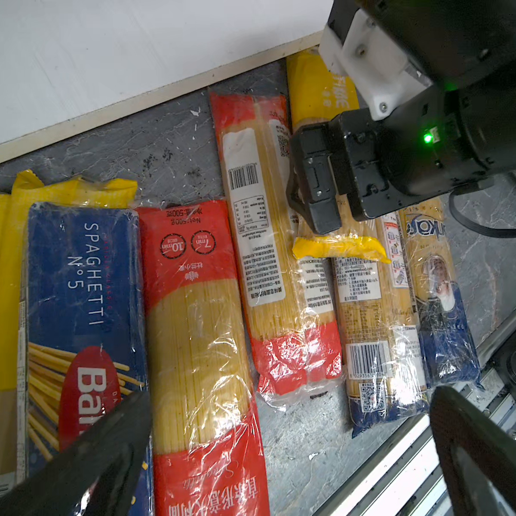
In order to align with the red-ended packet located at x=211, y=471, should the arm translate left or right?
left

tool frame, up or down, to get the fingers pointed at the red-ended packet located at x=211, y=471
down

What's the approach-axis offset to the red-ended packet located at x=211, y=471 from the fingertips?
5.6 cm

